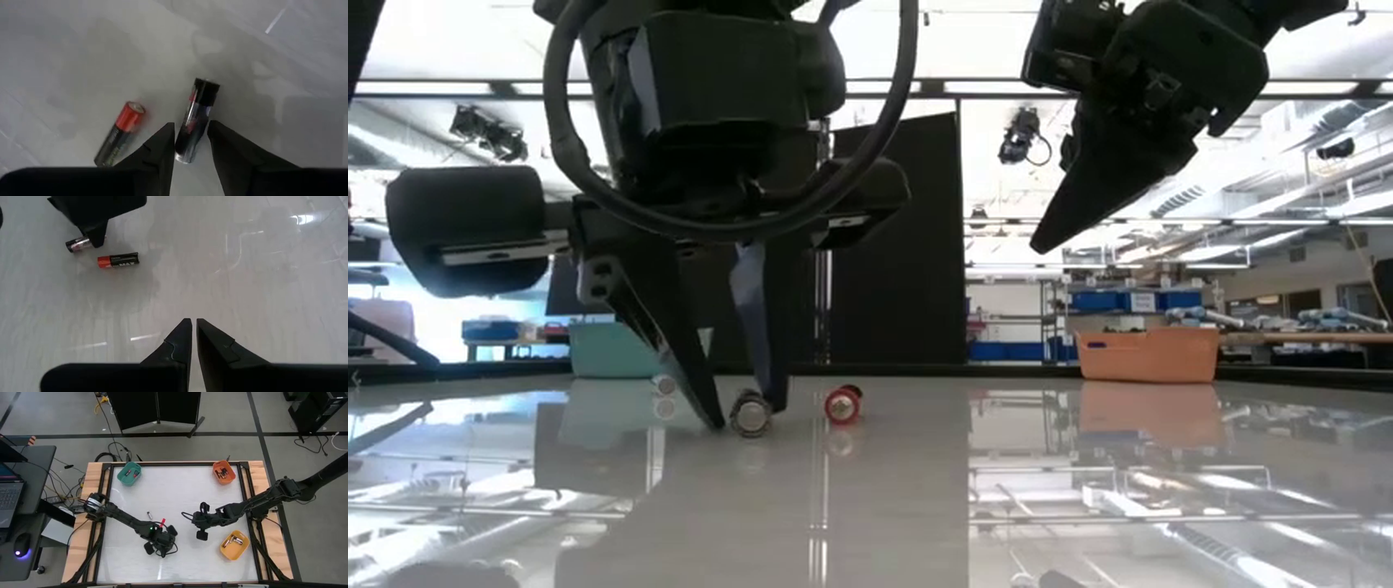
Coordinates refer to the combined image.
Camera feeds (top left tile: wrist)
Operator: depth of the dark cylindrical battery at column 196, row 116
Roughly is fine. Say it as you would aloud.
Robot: nine centimetres
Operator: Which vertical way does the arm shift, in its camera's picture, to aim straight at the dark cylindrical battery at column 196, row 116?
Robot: up
